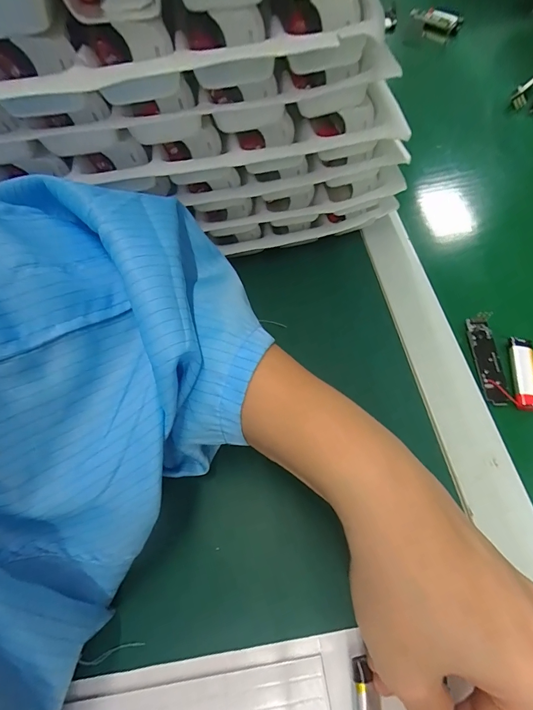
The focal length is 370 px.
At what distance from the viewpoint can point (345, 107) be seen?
0.746 ft

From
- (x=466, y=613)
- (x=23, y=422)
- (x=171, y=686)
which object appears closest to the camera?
(x=466, y=613)

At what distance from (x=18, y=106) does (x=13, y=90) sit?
0.012m

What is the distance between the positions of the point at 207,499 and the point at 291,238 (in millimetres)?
216

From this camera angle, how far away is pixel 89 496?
0.164m

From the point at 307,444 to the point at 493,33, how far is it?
0.855 meters

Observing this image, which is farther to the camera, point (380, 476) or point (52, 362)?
point (52, 362)

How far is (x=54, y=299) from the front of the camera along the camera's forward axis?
16.7cm

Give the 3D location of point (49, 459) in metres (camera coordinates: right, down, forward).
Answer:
(-0.095, 0.046, 0.163)

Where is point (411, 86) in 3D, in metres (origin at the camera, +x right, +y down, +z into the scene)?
(0.268, -0.494, 0.682)

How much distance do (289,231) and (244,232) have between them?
3.8 cm

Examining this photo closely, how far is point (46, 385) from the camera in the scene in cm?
16.4

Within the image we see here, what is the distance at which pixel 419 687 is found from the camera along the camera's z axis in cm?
12.4

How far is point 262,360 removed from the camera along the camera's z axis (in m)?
0.177

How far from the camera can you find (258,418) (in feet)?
0.540

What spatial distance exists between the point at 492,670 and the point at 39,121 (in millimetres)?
316

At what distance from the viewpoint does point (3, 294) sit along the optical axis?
0.512 feet

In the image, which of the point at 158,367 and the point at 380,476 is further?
the point at 158,367

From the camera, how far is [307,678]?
18.2cm

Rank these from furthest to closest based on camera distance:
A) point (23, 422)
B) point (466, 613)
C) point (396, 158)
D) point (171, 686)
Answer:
point (396, 158) > point (171, 686) > point (23, 422) > point (466, 613)

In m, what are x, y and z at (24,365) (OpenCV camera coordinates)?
(-0.102, 0.005, 0.159)

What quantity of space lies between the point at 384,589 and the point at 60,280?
0.608ft

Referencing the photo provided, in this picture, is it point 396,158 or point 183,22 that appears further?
point 396,158
